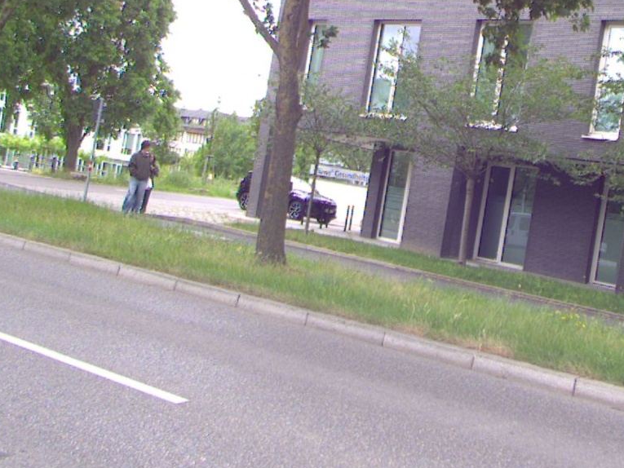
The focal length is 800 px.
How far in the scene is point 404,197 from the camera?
23777 millimetres

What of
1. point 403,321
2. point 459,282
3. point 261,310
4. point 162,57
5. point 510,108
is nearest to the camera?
point 403,321

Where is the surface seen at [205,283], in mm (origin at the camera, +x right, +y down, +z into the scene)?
(-1229, 558, 9822)

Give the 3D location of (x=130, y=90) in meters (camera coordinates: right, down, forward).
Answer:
(-7.54, -5.88, 35.03)

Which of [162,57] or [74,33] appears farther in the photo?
[162,57]

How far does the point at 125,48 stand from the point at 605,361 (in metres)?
31.0

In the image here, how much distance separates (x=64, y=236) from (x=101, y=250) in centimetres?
84

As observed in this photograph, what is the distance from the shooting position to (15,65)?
104 feet

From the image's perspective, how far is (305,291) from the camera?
9489 millimetres

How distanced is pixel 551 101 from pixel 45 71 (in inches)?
997

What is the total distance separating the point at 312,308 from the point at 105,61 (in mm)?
27329

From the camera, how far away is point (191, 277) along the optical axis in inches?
392

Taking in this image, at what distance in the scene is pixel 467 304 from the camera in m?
10.8

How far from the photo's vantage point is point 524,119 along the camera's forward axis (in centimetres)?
1648

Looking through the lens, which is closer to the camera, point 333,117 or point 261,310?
point 261,310

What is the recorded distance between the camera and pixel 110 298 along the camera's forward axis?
8.91 metres

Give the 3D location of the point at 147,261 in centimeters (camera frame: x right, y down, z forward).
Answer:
(-209, 33, 1083)

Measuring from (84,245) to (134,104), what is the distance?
2495cm

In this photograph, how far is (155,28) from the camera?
113 feet

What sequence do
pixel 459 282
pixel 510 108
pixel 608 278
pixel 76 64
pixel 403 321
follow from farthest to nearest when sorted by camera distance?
pixel 76 64 > pixel 608 278 > pixel 510 108 > pixel 459 282 > pixel 403 321

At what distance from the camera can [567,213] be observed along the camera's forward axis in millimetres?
20008

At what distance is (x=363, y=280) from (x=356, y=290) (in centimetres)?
235

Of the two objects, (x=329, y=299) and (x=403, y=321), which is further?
(x=329, y=299)
